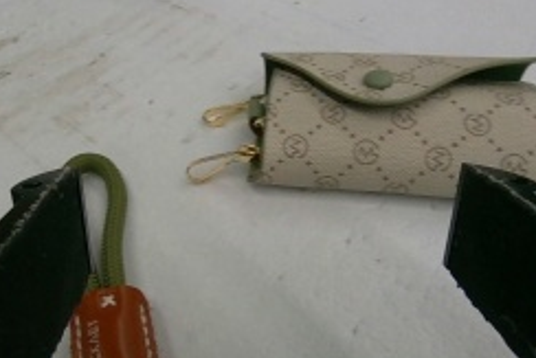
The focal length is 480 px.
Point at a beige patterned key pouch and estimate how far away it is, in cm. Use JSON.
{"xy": [372, 124], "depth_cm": 16.4}
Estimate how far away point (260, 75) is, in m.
0.221
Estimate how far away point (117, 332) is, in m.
0.135
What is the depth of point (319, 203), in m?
0.176
